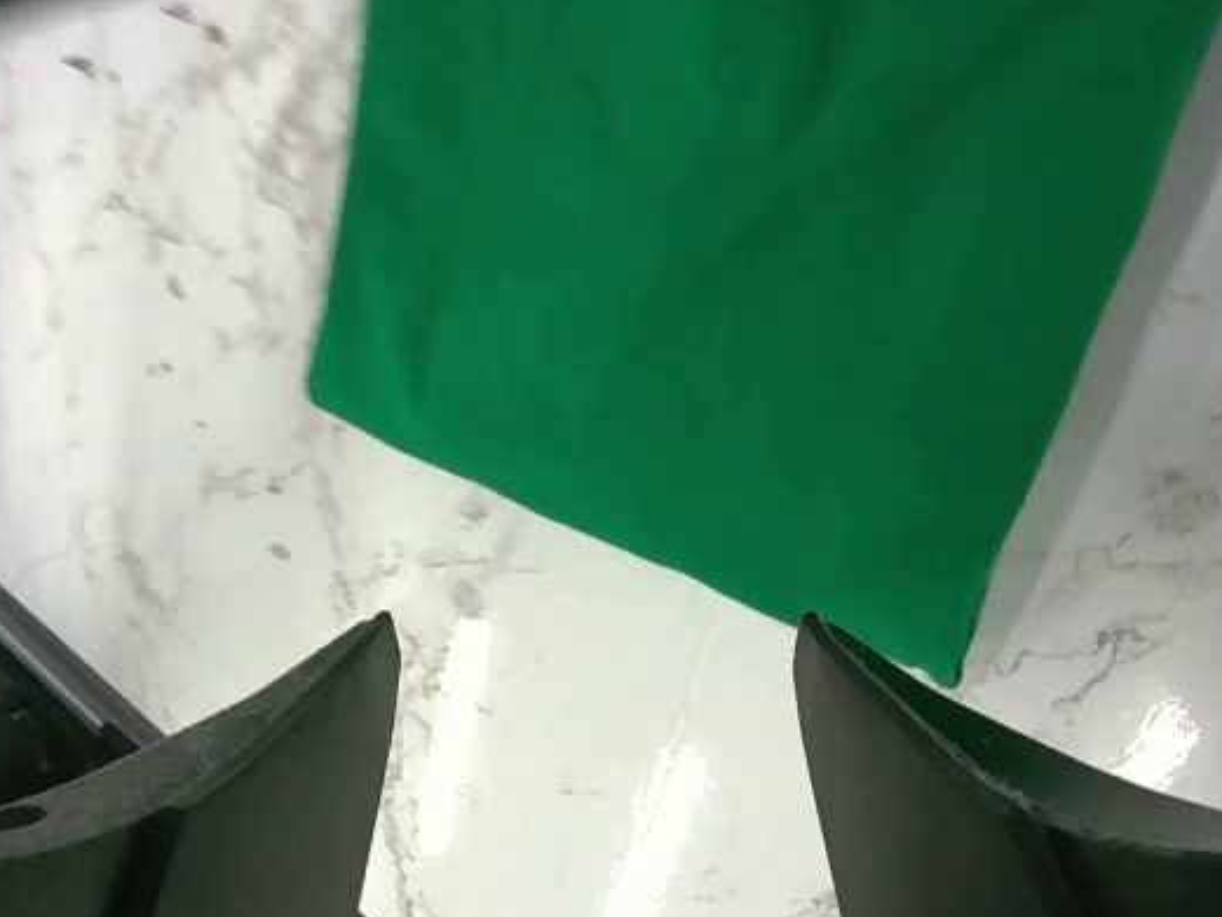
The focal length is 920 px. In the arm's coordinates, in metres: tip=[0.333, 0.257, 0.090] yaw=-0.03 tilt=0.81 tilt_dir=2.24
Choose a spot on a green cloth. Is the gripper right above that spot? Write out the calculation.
Green cloth: at (732, 249)
Where the gripper would land: (779, 530)
Offset right in the image ≈ -0.012 m
Offset up in the image ≈ 0.062 m
Image right, in the arm's axes = (cos(yaw), sin(yaw)) = (cos(-0.03), sin(-0.03)) = (1.000, -0.030)
Image up, in the arm's axes = (-sin(yaw), cos(yaw)) = (0.030, 1.000)
Move = offset right × image right + offset up × image up = -0.012 × (1.000, -0.030) + 0.062 × (0.030, 1.000) = (-0.010, 0.062) m
Goal = tip + move = (0.333, 0.257) + (-0.010, 0.062) = (0.323, 0.319) m
Distance to move = √((-0.010)² + 0.062²) = 0.063 m
Lined up (within 0.02 m)? 0.063 ≥ 0.02, so no
